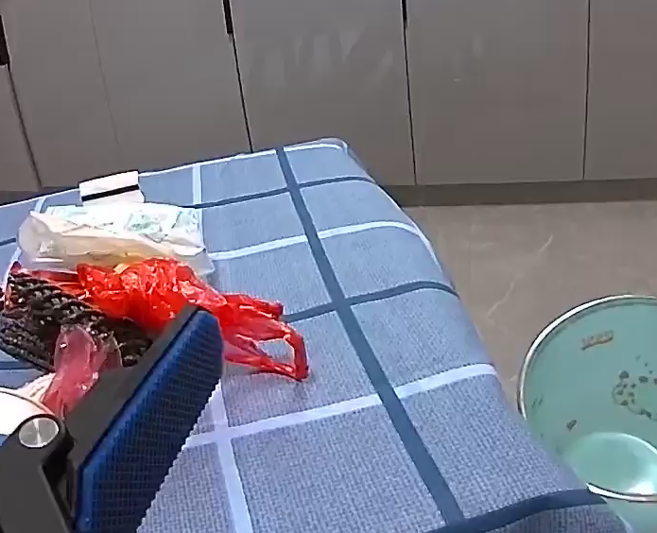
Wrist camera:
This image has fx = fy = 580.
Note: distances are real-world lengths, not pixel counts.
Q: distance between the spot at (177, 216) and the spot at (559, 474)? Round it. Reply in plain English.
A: Somewhere around 33 cm.
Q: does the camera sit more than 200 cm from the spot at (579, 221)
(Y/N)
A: N
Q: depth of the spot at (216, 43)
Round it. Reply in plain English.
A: Approximately 136 cm.
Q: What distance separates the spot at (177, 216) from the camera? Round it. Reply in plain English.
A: I'd estimate 46 cm.
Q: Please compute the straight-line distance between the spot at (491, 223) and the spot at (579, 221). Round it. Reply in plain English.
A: About 22 cm, straight-line.
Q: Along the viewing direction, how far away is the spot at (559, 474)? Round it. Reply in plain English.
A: Estimated at 29 cm.
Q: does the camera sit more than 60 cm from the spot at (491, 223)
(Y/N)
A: Y
